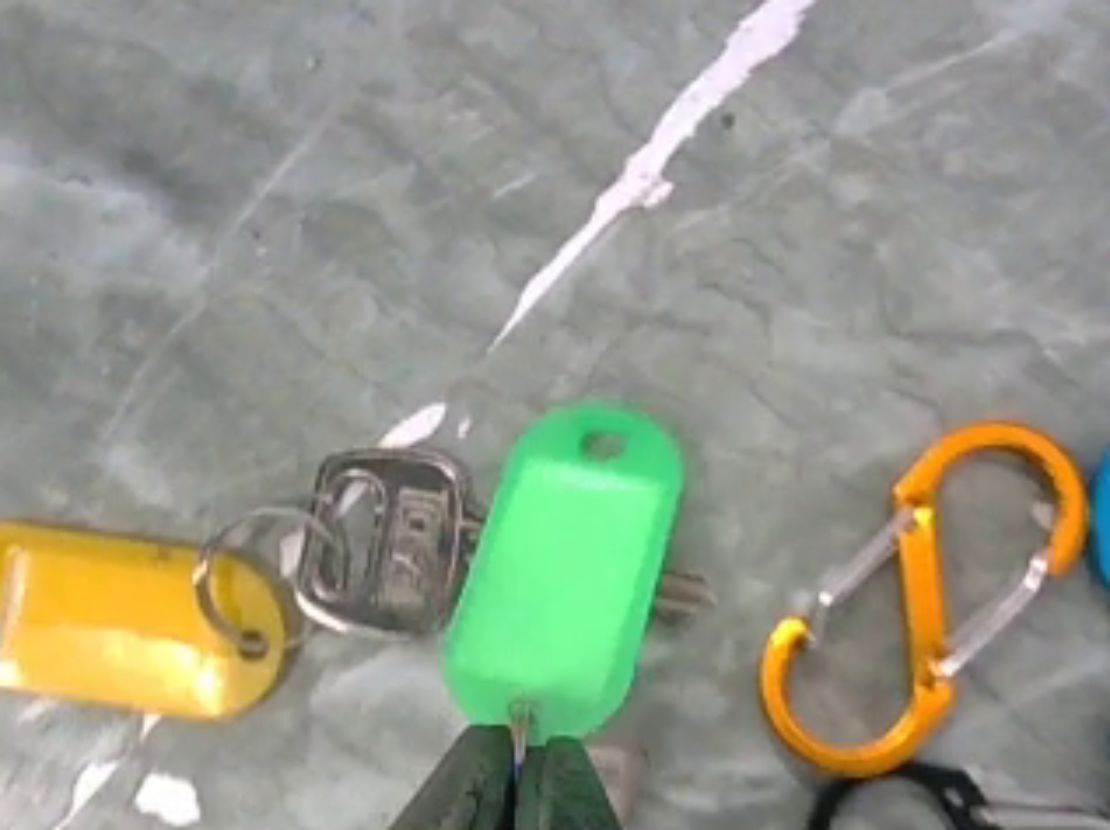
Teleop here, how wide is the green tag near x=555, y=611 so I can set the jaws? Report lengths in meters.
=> 0.021 meters
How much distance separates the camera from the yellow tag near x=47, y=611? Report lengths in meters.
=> 0.180 meters
